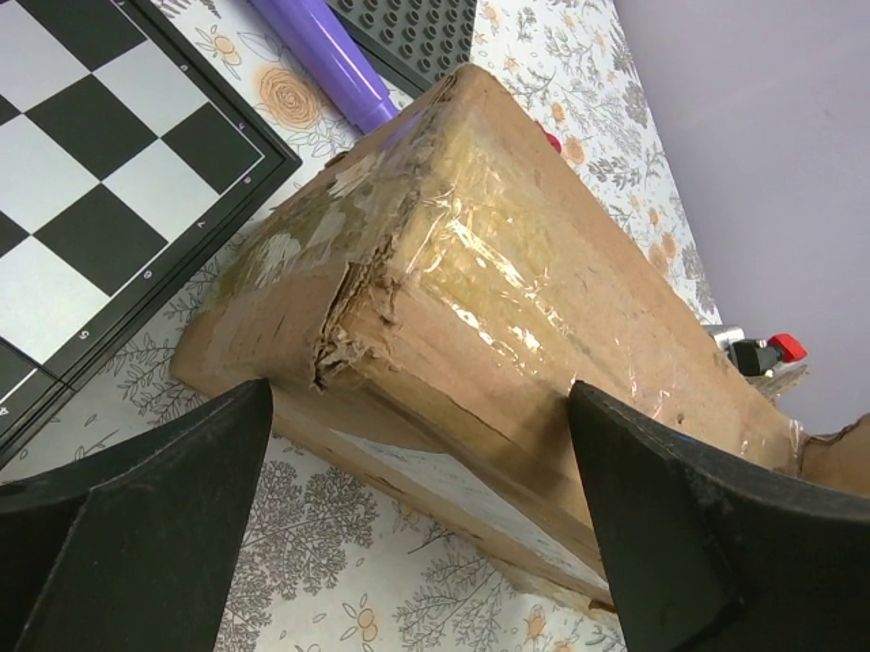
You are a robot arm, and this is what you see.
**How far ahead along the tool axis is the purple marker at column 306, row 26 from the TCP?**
242 mm.

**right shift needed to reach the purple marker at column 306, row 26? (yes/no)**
No.

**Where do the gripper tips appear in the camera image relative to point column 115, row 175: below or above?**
Below.

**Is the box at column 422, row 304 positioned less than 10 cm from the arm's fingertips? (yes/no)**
Yes.

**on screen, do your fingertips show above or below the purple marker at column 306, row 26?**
Below.

